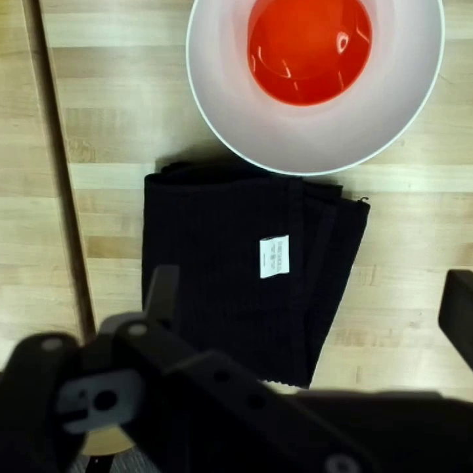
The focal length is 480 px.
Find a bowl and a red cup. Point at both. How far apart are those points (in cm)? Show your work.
Bowl: at (278, 142), depth ≈ 39.9 cm
Red cup: at (307, 48), depth ≈ 36.8 cm
Offset in the image plane ≈ 6.8 cm
Depth offset = 39.9 − 36.8 = 3.1 cm
Total distance = √(offset in the image plane² + depth offset²) = √(6.8² + 3.1²) = 7.5 cm
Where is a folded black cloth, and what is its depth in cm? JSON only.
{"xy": [211, 262], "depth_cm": 44.7}
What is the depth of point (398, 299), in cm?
49.8
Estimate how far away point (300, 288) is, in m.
0.457
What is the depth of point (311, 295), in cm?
46.2
